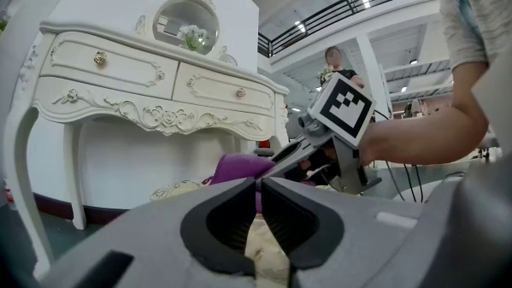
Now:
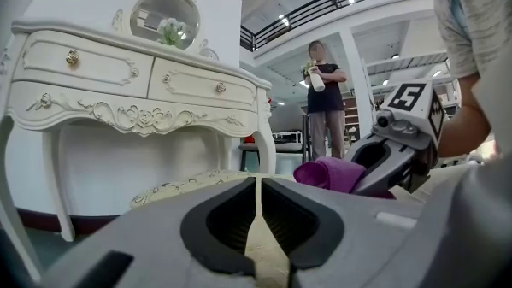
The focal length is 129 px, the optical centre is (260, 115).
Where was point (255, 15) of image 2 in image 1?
[271, 22]
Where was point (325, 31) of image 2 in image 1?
[341, 36]
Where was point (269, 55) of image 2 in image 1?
[286, 61]
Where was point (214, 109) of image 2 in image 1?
[234, 113]
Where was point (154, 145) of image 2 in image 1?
[172, 145]
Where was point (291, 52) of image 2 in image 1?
[308, 58]
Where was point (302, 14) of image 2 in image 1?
[318, 20]
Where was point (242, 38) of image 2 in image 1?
[259, 45]
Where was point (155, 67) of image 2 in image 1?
[180, 71]
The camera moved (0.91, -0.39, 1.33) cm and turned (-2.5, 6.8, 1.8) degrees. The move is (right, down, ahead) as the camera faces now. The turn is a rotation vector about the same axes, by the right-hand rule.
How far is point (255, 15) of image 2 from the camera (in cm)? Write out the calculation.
Same point in image 1: (271, 22)
Lens distortion: too large to triangulate
Estimated depth ≈ 324.3 cm
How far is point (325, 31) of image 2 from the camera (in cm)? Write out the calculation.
Same point in image 1: (341, 36)
Lens distortion: too large to triangulate
Estimated depth ≈ 217.3 cm
